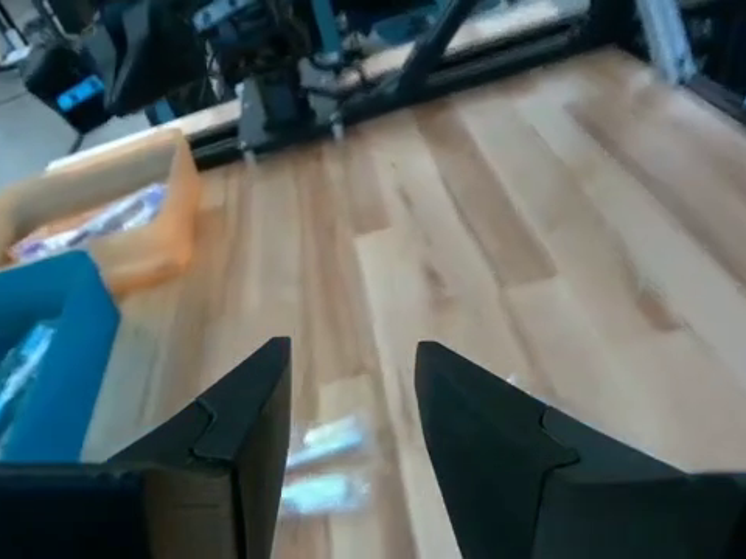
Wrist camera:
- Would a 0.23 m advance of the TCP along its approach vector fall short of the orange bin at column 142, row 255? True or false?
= true
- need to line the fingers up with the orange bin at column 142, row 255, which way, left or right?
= left
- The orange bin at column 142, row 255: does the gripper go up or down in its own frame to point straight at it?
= down
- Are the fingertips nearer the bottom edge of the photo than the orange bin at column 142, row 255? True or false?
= true
